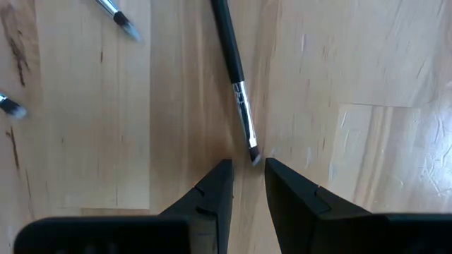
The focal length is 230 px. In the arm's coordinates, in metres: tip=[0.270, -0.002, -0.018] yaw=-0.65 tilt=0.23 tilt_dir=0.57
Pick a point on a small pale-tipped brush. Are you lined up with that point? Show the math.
Small pale-tipped brush: at (11, 108)
Going straight down, the gripper lands at: (253, 166)
Error right in the picture ≈ -0.095 m
Error up in the picture ≈ 0.028 m
Picture right, in the arm's axes = (cos(yaw), sin(yaw)) = (cos(-0.65), sin(-0.65)) = (0.796, -0.605)
Picture up, in the arm's axes = (-sin(yaw), cos(yaw)) = (0.605, 0.796)
Move = error right × picture right + error up × picture up = -0.095 × (0.796, -0.605) + 0.028 × (0.605, 0.796) = (-0.059, 0.080) m
Target = tip + move = (0.270, -0.002) + (-0.059, 0.080) = (0.211, 0.078) m
Length of the move = √((-0.059)² + 0.080²) = 0.099 m
Lined up (within 0.02 m)? 0.099 ≥ 0.02, so no
